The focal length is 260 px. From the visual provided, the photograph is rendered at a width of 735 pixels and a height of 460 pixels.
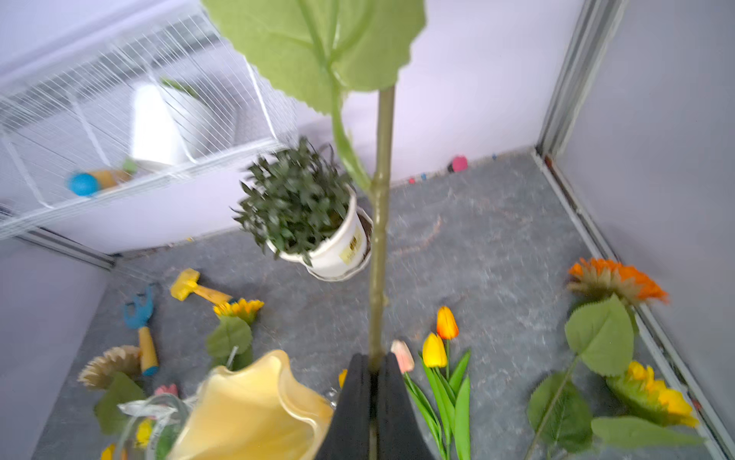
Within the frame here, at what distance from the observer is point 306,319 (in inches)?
19.69

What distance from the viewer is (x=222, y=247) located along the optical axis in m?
0.651

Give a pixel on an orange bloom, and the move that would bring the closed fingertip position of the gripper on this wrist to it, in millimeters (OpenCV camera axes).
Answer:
[616,279], offset (331, 19, 249)

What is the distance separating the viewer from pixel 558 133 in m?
0.511

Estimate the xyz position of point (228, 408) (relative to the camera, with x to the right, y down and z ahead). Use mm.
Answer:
(-144, 176, 262)

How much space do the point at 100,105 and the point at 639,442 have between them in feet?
2.676

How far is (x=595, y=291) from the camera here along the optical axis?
1.216 ft

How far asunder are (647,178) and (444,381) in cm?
40.2

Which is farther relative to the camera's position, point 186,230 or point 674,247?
point 186,230

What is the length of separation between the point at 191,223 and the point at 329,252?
45.3 cm

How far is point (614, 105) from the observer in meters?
0.400

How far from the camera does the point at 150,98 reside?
1.029ft

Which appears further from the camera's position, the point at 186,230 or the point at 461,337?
the point at 186,230

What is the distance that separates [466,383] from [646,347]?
0.251 m

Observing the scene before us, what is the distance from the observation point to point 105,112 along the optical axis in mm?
395

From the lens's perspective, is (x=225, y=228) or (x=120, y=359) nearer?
(x=120, y=359)

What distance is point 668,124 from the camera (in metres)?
0.330

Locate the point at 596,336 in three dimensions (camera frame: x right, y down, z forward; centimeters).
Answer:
(29.3, 13.6, 33.2)
